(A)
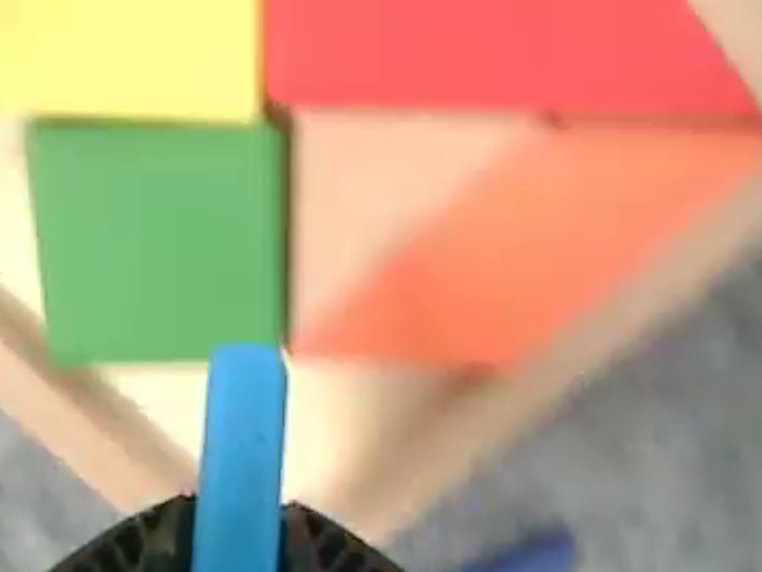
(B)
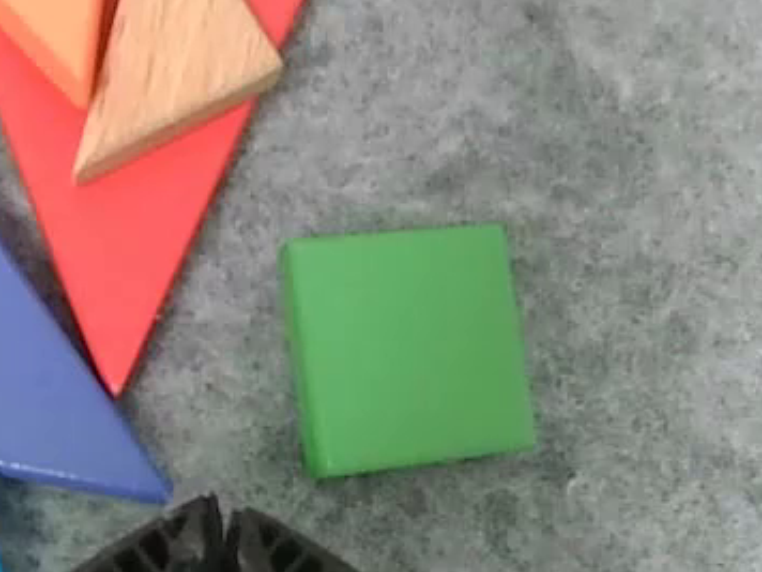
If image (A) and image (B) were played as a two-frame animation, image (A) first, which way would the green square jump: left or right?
right
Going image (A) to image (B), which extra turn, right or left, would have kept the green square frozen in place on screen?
right
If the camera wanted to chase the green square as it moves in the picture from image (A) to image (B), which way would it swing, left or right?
right
